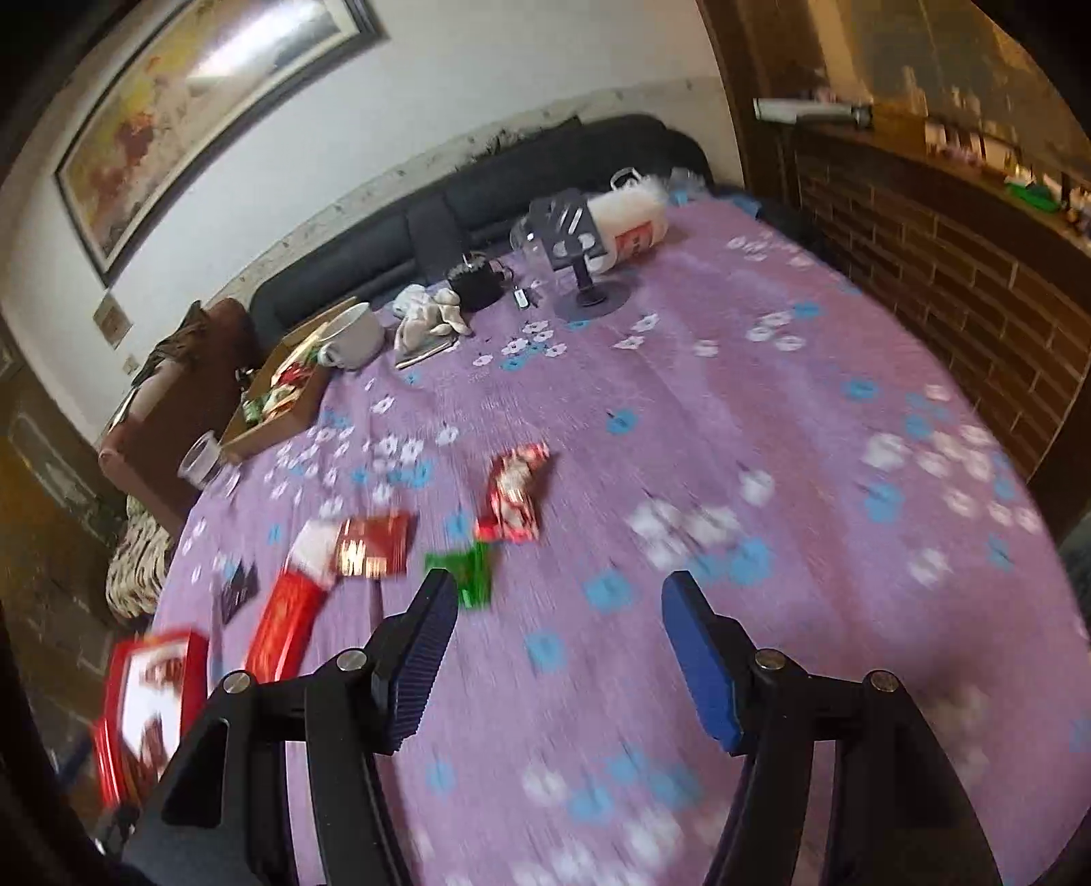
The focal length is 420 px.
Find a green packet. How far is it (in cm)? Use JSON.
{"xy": [471, 570], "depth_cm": 24.3}
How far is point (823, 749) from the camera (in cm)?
12.6
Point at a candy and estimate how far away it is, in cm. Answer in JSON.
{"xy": [509, 518], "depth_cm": 26.0}
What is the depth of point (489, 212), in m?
1.191
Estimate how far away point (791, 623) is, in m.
0.170
